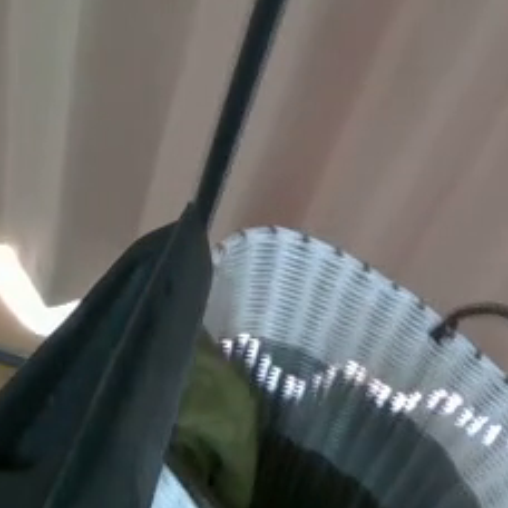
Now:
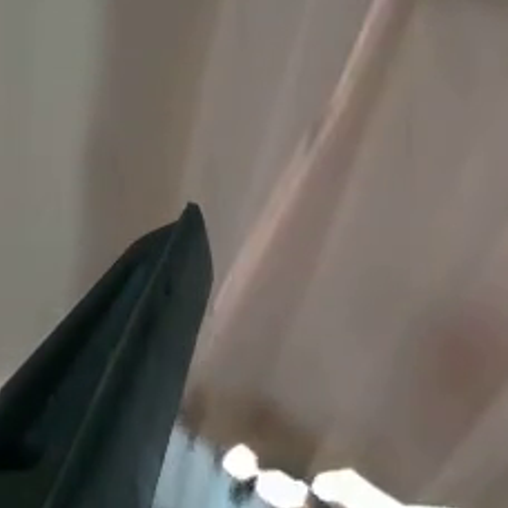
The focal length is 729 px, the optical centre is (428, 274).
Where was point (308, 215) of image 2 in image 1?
[494, 89]
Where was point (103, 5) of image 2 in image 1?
out of view
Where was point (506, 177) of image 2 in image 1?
out of view
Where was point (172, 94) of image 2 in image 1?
out of view
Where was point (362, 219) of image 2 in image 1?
out of view
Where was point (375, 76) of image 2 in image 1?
out of view
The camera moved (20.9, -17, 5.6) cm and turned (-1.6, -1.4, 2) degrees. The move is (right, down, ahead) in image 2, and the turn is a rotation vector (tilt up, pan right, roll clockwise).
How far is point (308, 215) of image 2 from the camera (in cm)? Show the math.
Same point in image 1: (494, 89)
Lens distortion: small
Without the rotation = (494, 89) rotated by (1.6, 1.4, -2) degrees = (506, 64)
Disparity in x = 506 - 308 = 198 px
Pixels from centre = 506 - 428 = 78 px
Depth = (focal length * move right - pixels from centre * move ahead) / disparity = (729 * 20.9 - 78 * 5.6) / 198 = (15236.1 - 436.8) / 198 = 14799.3 / 198 = 74.7 cm
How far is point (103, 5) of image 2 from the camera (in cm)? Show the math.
Same point in image 1: out of view, so can't triangulate
Estimated depth ~ 56.7 cm
